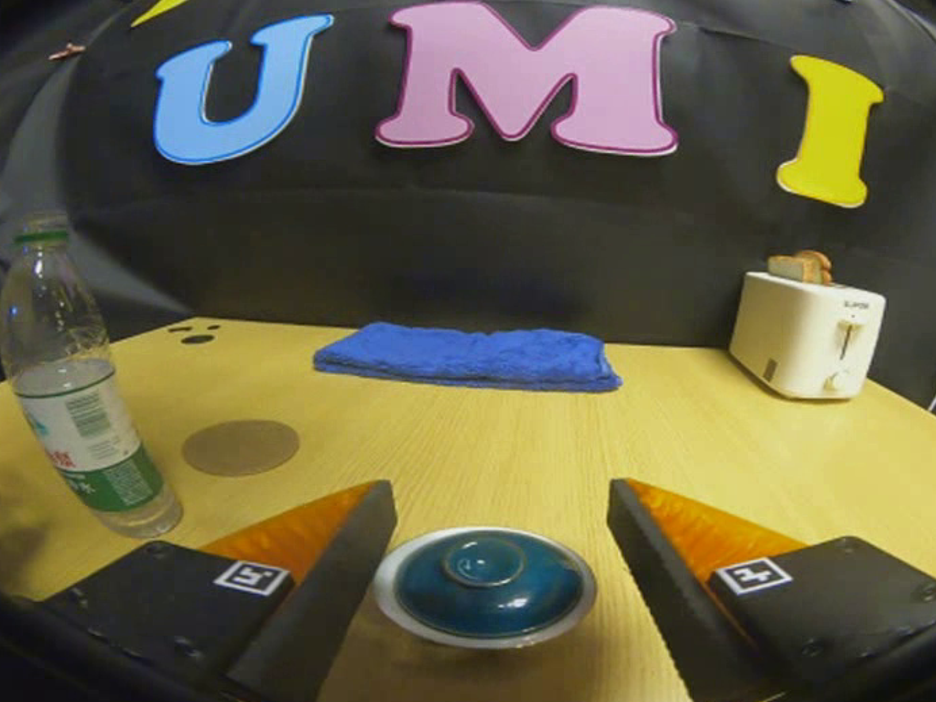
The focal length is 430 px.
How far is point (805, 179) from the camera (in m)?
0.485
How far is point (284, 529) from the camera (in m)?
0.101
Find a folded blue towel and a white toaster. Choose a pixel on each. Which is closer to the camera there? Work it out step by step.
Folded blue towel: pixel (470, 356), depth: about 53.7 cm
White toaster: pixel (808, 333), depth: about 41.2 cm
Compare the depths: 41.2 < 53.7
Answer: white toaster
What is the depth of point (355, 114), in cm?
52.5
